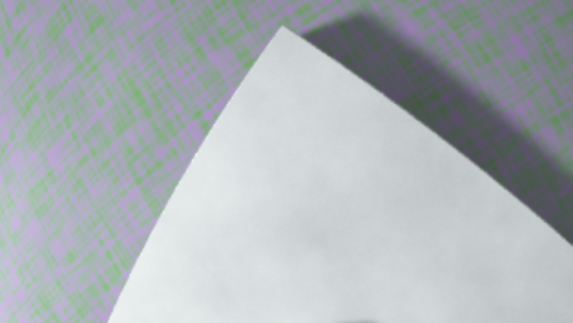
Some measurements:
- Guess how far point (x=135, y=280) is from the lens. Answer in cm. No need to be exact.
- 22 cm.
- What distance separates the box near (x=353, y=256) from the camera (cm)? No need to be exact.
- 19 cm.
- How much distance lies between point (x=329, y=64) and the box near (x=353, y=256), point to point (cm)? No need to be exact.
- 9 cm.
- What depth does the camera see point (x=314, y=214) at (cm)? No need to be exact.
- 20 cm.
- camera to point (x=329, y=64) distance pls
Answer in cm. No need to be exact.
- 19 cm.
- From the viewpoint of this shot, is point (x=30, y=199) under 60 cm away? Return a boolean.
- True
